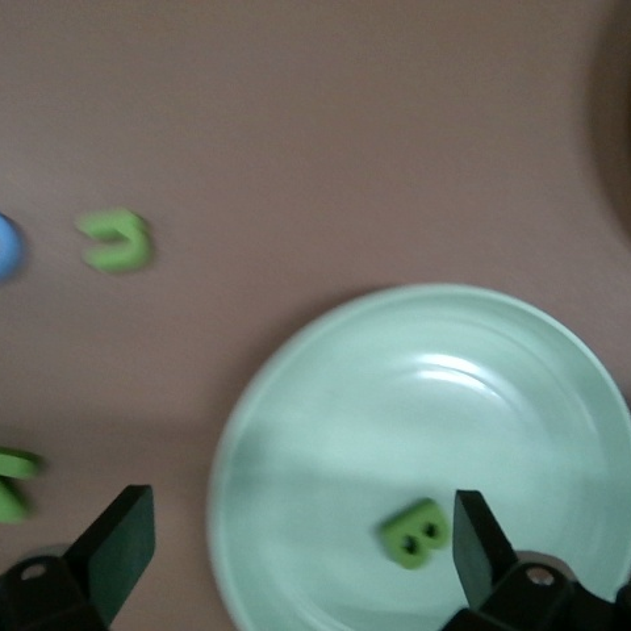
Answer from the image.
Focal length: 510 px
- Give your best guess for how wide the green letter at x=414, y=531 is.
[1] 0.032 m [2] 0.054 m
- [1]
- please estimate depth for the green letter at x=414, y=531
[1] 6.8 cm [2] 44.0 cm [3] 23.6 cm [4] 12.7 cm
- [3]
